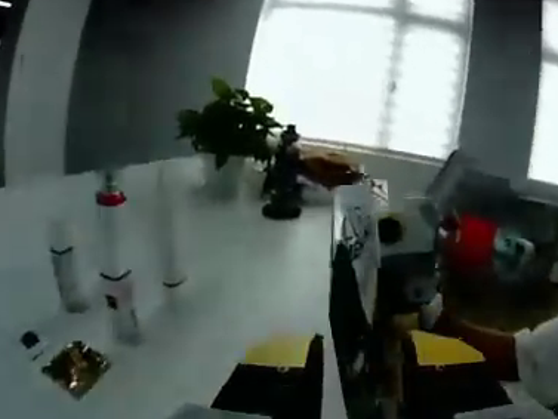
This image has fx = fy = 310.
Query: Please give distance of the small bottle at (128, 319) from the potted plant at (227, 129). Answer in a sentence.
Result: The actual distance between the small bottle at (128, 319) and the potted plant at (227, 129) is close to 76.4 centimetres.
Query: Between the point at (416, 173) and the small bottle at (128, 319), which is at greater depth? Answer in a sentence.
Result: Of the point at (416, 173) and the small bottle at (128, 319), the one farther from the camera is the point at (416, 173).
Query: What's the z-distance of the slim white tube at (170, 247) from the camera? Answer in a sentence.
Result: The camera sees the slim white tube at (170, 247) at a depth of 37.4 centimetres.
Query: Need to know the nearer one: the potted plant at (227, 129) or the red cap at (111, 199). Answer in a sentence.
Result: Of the potted plant at (227, 129) and the red cap at (111, 199), the one in front from the camera's view is the red cap.
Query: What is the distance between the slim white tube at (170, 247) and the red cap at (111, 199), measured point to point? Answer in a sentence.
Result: The estimated distance from the red cap at (111, 199) to the slim white tube at (170, 247) is 11.1 centimetres.
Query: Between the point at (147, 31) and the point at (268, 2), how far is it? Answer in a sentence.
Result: The direct distance between the point at (268, 2) and the point at (147, 31) works out to 127.5 centimetres.
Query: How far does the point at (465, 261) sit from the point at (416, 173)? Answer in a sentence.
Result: A straight line from the point at (416, 173) to the point at (465, 261) would be 88.4 centimetres long.
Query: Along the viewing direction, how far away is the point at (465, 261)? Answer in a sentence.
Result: Measured from the camera, the point at (465, 261) is 134.2 centimetres away.
